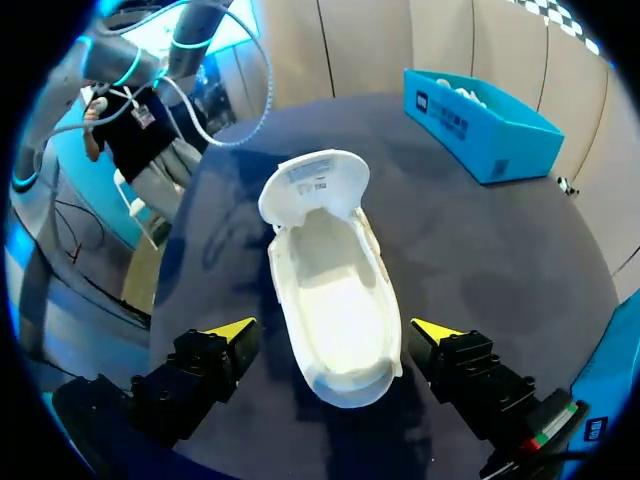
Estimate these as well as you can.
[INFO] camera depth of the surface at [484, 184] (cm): 31.5
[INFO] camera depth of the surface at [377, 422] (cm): 16.0
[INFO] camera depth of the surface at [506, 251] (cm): 23.9
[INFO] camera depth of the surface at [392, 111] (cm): 52.1
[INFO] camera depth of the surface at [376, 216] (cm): 30.4
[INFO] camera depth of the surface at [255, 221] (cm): 33.4
